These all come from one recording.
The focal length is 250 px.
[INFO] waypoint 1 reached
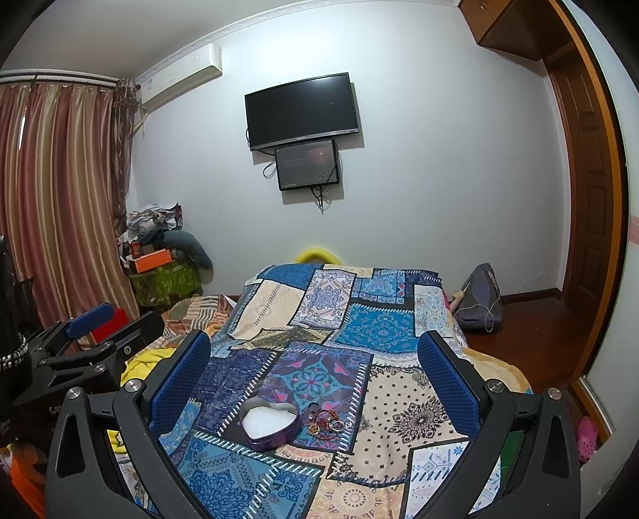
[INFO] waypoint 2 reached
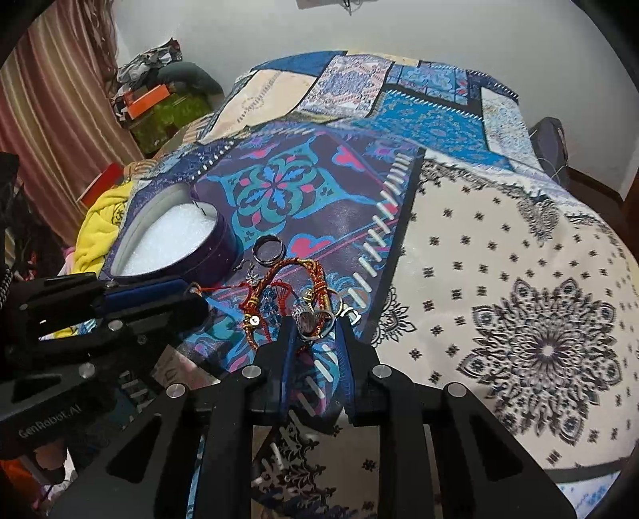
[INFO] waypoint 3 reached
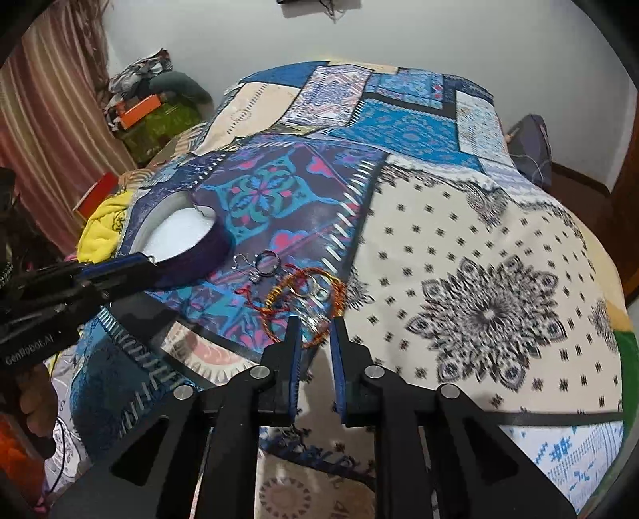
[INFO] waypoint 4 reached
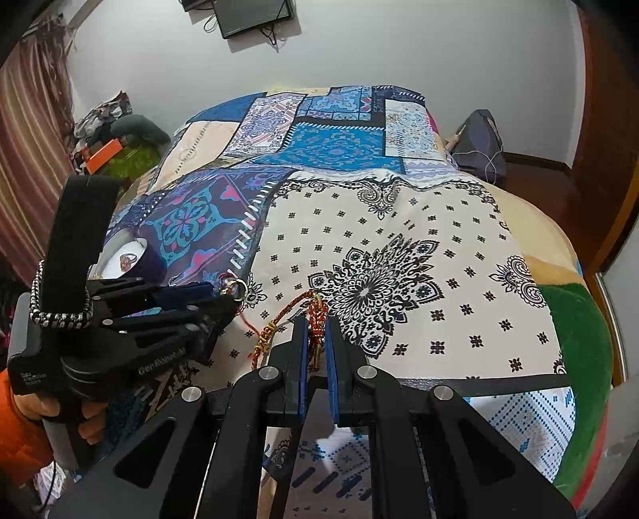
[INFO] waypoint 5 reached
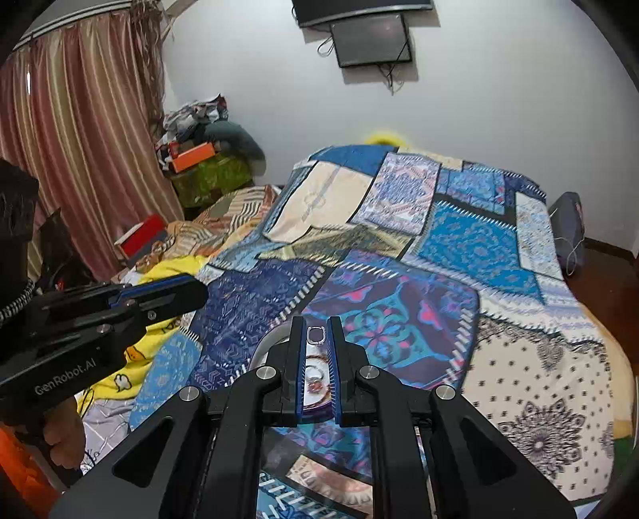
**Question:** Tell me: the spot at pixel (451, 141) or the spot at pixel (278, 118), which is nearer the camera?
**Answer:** spot at pixel (451, 141)

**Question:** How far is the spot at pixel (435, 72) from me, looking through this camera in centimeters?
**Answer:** 84

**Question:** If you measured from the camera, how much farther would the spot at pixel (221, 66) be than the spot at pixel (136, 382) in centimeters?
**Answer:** 91

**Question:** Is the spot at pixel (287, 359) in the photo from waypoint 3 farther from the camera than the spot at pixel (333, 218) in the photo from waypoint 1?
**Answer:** nope

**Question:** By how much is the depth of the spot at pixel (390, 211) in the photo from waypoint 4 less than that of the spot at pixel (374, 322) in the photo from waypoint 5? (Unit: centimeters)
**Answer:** 5

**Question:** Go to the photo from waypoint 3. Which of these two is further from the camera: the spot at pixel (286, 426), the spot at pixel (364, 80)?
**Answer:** spot at pixel (364, 80)

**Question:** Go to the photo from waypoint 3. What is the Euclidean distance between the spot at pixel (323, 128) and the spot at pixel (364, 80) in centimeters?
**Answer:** 30

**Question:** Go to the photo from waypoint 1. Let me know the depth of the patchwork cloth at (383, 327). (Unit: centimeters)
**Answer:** 72

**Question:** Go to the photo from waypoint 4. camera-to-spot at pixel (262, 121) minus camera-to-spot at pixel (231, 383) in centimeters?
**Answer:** 44

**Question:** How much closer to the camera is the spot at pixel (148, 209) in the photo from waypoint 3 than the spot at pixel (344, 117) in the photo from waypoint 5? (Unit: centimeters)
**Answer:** 98

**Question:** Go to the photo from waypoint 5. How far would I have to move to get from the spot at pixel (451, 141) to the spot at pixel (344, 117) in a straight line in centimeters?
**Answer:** 62

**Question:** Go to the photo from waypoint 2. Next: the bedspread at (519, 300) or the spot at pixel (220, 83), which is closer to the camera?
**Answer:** bedspread at (519, 300)

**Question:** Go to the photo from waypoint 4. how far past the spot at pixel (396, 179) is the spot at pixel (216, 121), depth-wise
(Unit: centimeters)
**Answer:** 38

